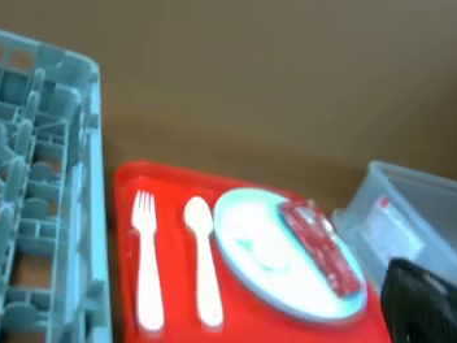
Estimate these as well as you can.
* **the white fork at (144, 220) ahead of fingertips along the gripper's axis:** 0.278 m
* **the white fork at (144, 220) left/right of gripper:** left
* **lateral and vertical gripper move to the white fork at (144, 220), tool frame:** 0.039 m to the left, 0.201 m down
